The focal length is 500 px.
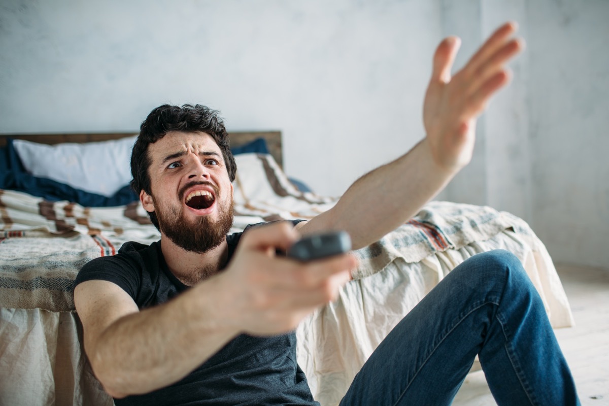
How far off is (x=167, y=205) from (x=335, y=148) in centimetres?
264

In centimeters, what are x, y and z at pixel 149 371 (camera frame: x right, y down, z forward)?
(-18, 20, 59)

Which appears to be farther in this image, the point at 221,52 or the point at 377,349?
the point at 221,52

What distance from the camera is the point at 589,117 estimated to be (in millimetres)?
2969

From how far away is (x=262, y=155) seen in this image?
10.0 feet

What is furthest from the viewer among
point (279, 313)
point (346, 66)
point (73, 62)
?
point (346, 66)

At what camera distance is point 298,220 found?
1.16 m

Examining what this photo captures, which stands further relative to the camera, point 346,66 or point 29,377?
point 346,66

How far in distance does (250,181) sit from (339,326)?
1.55 meters

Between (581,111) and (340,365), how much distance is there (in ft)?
8.04

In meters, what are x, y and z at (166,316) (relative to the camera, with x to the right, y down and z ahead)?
(-0.16, 0.13, 0.57)

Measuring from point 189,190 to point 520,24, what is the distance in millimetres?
3096

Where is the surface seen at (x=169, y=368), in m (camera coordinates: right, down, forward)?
(-0.15, 0.19, 0.58)

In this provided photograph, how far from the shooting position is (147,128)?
118 cm

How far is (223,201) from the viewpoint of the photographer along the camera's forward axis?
1122 mm

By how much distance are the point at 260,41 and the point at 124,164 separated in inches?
49.7

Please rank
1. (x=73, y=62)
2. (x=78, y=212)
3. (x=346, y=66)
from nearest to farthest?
1. (x=78, y=212)
2. (x=73, y=62)
3. (x=346, y=66)

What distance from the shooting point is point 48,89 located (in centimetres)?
293

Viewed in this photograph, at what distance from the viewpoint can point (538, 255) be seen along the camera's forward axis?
1677 mm

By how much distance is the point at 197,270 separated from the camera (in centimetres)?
108

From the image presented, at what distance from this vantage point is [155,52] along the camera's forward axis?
3143 millimetres

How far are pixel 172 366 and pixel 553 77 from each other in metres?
3.31

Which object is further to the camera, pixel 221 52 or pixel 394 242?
pixel 221 52
